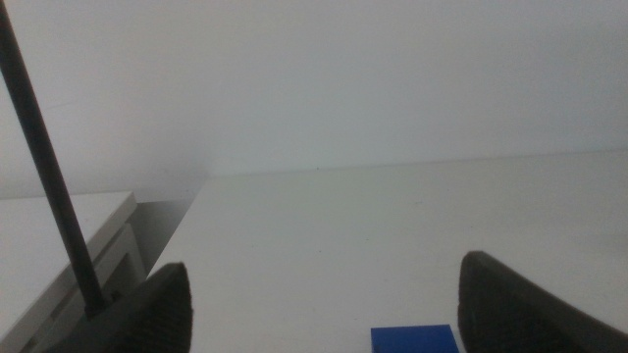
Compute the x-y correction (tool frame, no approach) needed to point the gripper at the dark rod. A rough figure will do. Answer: 25 cm to the left and 2 cm up in the tool frame.
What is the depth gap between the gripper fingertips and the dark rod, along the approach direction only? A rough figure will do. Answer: Still 27 cm.
